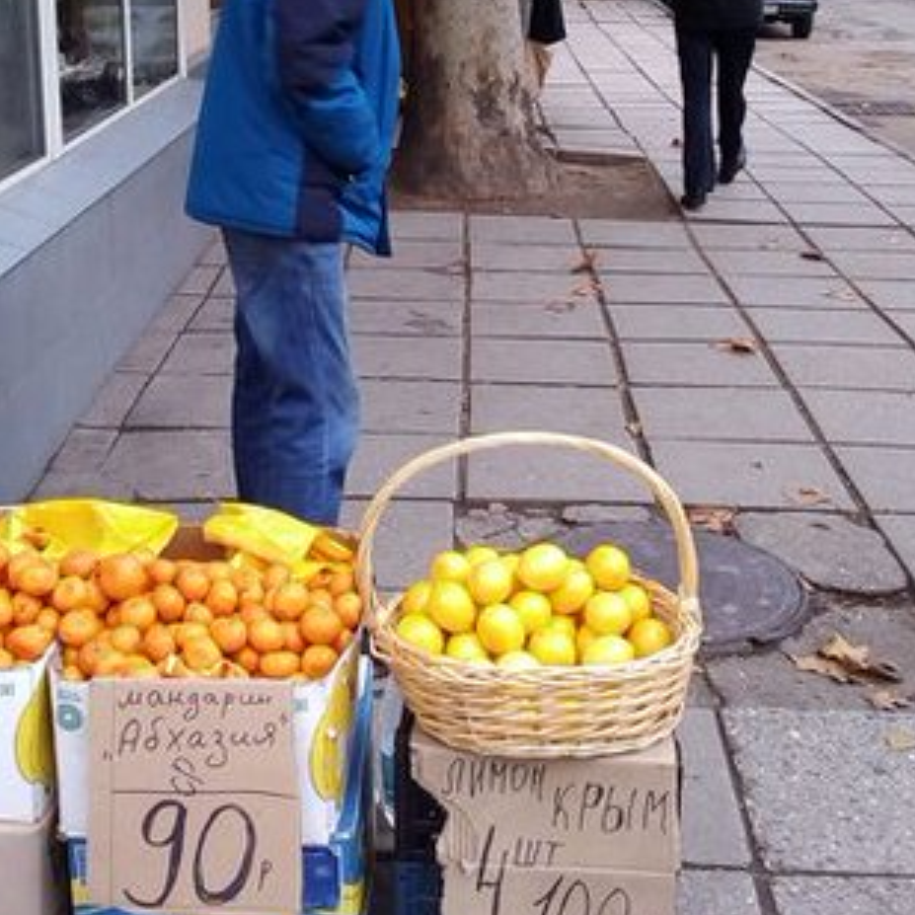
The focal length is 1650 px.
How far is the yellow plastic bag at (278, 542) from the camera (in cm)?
289.5
